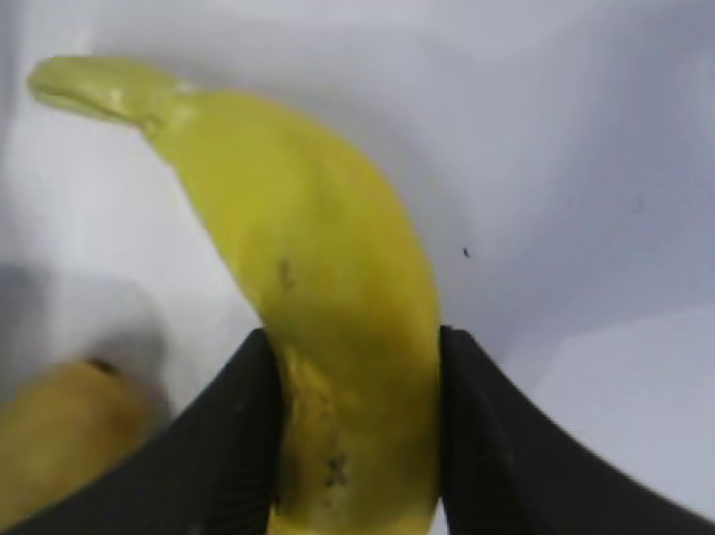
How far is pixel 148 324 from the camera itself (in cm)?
13.9

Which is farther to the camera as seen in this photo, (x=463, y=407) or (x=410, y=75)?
(x=410, y=75)

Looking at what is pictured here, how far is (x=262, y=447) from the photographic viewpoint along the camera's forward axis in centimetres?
9.6

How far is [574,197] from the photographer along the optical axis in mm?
131

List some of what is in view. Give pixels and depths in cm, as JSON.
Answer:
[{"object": "banana", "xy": [325, 340], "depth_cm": 9.8}]

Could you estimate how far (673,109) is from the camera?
0.411 ft

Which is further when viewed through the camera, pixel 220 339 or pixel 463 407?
pixel 220 339

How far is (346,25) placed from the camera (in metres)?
0.118

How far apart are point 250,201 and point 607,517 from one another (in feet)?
0.229

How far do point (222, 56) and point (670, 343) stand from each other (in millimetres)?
122

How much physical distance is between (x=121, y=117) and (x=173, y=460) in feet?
0.227

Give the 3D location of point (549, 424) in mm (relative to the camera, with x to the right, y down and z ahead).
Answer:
(27, 22, 84)

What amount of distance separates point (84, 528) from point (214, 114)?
0.229ft

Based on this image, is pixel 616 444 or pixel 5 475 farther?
pixel 616 444

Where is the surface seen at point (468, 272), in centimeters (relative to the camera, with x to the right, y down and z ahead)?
(2.6, 0.1, 13.6)

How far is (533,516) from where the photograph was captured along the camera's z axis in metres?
0.062

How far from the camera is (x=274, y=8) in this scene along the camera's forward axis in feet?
0.385

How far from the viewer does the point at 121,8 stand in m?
0.117
